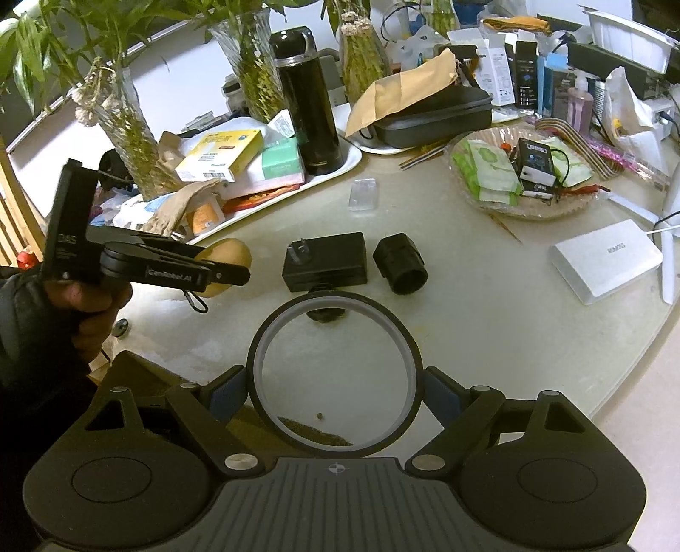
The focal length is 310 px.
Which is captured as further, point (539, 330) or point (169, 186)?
point (169, 186)

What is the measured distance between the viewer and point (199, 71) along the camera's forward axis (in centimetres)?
76.5

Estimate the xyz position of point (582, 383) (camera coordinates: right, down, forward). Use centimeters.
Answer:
(21.6, 7.7, 21.0)

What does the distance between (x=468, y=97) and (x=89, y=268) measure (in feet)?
1.776

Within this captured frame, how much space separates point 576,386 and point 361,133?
51.5cm

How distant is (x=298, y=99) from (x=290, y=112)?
0.106 feet

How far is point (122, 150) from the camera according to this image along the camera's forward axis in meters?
0.444

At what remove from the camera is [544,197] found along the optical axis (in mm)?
339

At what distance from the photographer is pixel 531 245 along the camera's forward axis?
1.022ft

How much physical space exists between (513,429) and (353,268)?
0.820 ft

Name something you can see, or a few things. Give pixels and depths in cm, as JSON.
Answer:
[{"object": "black cylindrical coupling", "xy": [402, 263], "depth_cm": 28.7}, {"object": "black plug adapter", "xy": [325, 261], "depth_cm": 32.1}]

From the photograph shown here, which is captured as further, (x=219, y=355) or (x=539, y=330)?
(x=219, y=355)

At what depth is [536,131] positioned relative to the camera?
407 millimetres

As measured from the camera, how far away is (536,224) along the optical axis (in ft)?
1.074

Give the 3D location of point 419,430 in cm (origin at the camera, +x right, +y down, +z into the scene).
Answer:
(6.6, 10.6, 22.9)

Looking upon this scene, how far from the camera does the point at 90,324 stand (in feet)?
0.667

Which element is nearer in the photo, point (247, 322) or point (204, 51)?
point (247, 322)

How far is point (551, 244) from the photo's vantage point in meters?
0.305
